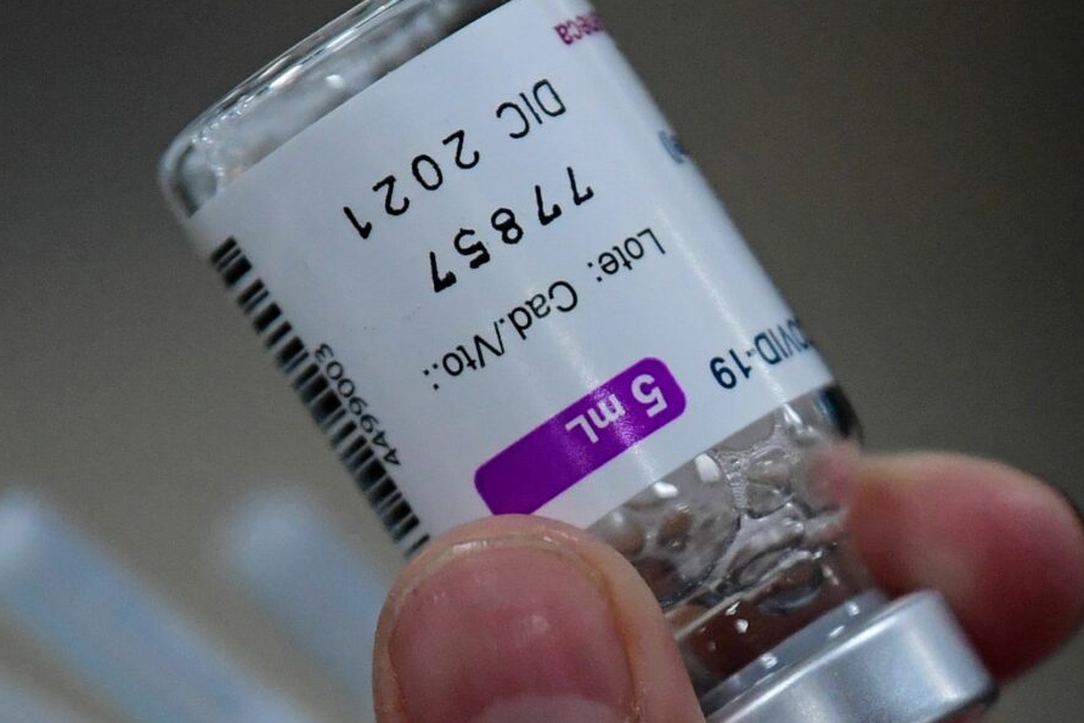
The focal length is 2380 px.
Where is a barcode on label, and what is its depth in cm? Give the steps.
Position in the image: (319, 396)
Endpoints: (221, 244), (417, 548)
Apparent size = √((417 - 221)² + (548 - 244)²) = 362 px
Actual size ≈ 1.8 cm
Depth = focal length × actual size / apparent size = 2380 × 1.8 / 362 = 11.8 cm
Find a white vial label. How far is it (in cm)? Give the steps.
Position in the image: (507, 278)
Endpoints: (253, 169), (780, 404)
Apparent size = √((780 - 253)² + (404 - 169)²) = 577 px
Actual size ≈ 2.8 cm
Depth = focal length × actual size / apparent size = 2380 × 2.8 / 577 = 11.5 cm
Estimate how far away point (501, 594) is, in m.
0.107
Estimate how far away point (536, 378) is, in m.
0.114
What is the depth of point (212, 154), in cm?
11.8
